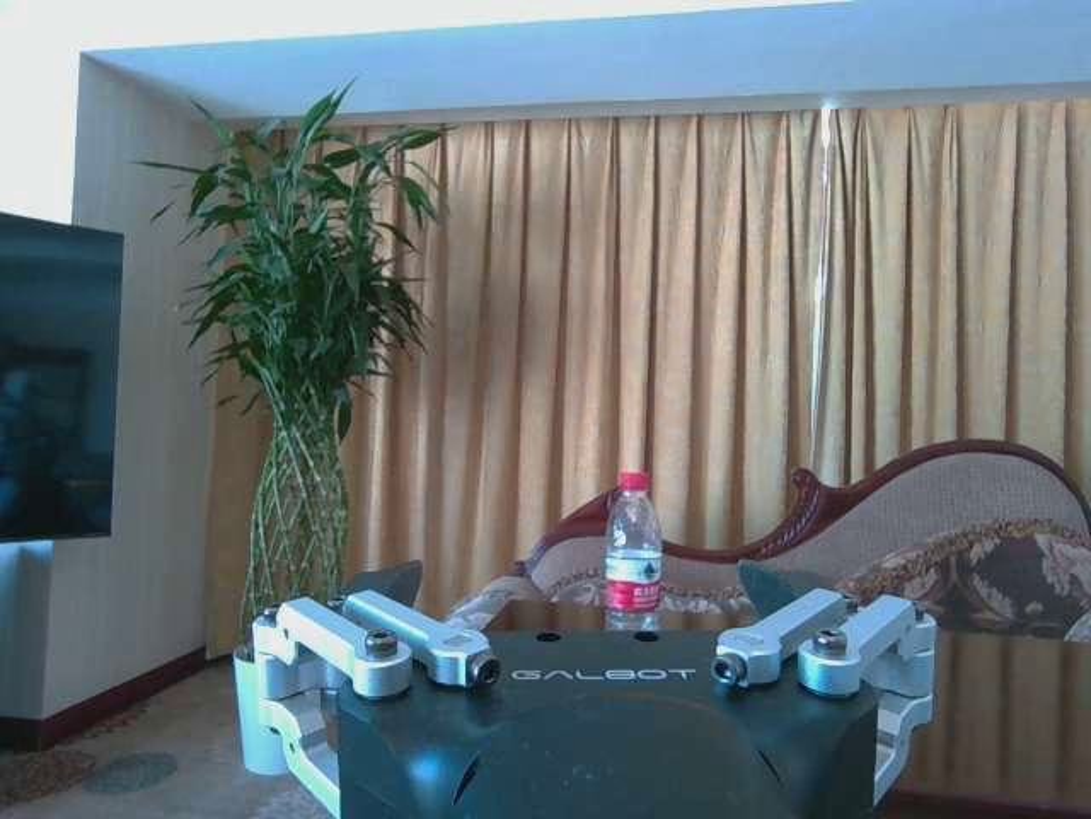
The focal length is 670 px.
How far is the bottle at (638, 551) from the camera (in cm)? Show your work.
Real size: about 5.7 cm
Opposite edges: (607, 551), (660, 551)
Size in pixels = 660 - 607 = 53 px
Depth = focal length * real size / size in pixels = 670 * 5.7 / 53 = 72.1 cm
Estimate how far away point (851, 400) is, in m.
2.549
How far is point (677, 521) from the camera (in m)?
2.607
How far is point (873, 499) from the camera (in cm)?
201.2
